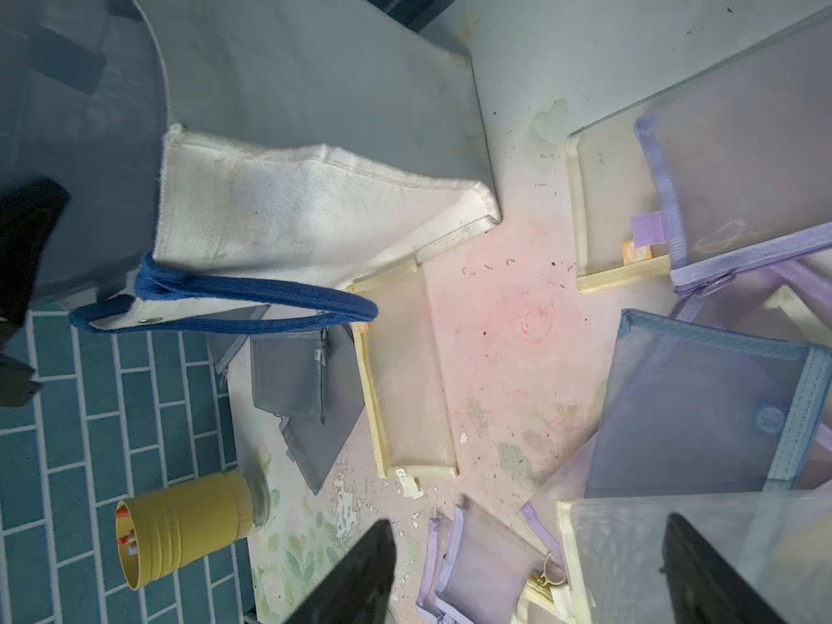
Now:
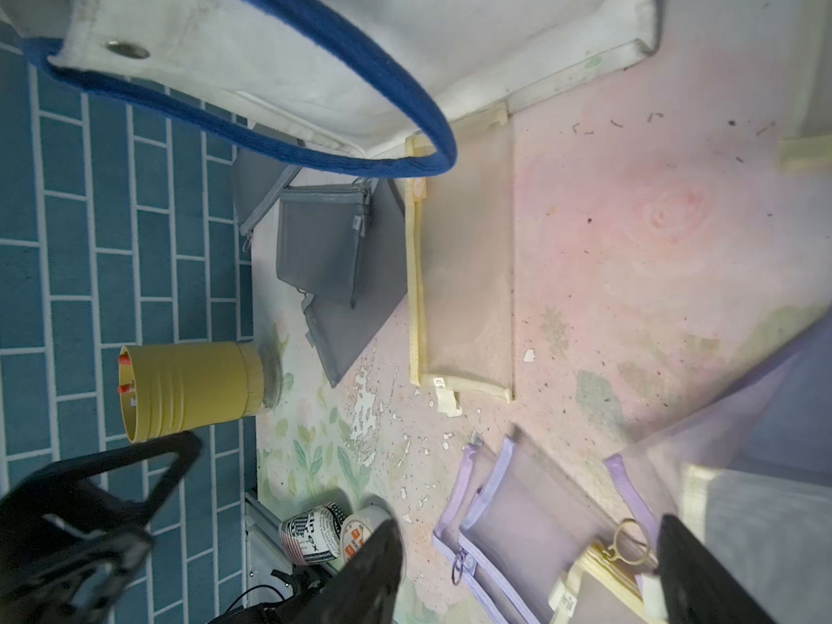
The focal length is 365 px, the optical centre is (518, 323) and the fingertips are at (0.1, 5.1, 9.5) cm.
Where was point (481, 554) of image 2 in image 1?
[455, 611]
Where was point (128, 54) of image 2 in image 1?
[149, 322]
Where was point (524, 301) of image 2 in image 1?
[453, 397]
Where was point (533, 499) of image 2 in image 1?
[486, 552]
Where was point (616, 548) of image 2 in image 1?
[546, 575]
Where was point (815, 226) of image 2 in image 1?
[610, 325]
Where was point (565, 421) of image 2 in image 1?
[496, 483]
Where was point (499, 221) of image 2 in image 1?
[424, 340]
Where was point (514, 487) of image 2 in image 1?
[470, 546]
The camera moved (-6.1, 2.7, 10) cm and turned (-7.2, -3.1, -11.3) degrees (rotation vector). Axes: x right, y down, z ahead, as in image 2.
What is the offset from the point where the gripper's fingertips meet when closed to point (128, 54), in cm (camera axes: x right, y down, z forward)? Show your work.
In image 1: (149, 322)
Lens distortion: small, but non-square pixels can throw off triangulation
Depth ≈ 17.4 cm
Right of the camera ≈ -18.7 cm
Down from the camera ≈ -12.0 cm
Offset = (right, down, depth) - fingertips = (-18.7, -12.0, 17.4) - (0.1, 5.1, 9.5) = (-18.8, -17.1, 7.9) cm
Would the fingertips close on that exact spot? no
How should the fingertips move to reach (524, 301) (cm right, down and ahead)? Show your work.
In image 1: (453, 397)
Lens distortion: small
With the camera's turn undone = (453, 397) rotated by (7.2, 3.1, 11.3) degrees = (465, 338)
Shift in x = 465 - 524 = -59 px
Pixels from centre = 465 - 518 = -53 px
Depth = (focal length · move right - pixels from centre · move ahead) / shift = (365 · (-6.1) - (-53) · 10) / (-59) = (-2226.5 - (-530)) / (-59) = -1696.5 / (-59) = 28.8 cm
Right of the camera = (x - centre x) · depth / focal length = (524 - 518) · 28.8 / 365 = 0.5 cm
Down from the camera = (y - centre y) · depth / focal length = (301 - 323) · 28.8 / 365 = -1.7 cm
Offset = (right, down, depth) - fingertips = (0.5, -1.7, 28.8) - (0.1, 5.1, 9.5) = (0.4, -6.8, 19.3) cm
Would the fingertips close on that exact spot? no
